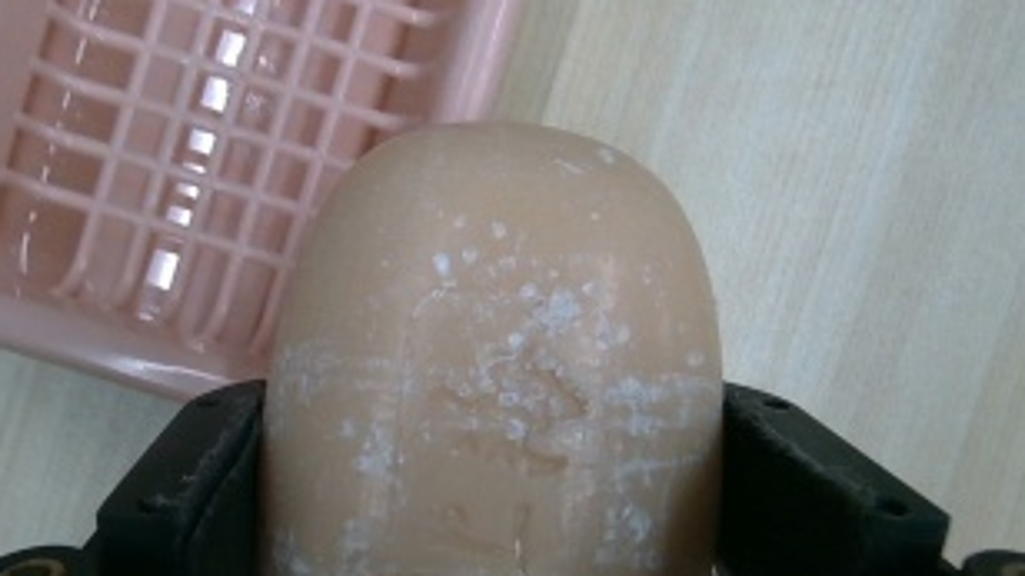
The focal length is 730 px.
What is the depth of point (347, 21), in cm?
13.7
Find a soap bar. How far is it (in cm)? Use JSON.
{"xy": [494, 414], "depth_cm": 7.3}
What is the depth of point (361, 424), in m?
0.074
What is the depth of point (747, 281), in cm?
14.5
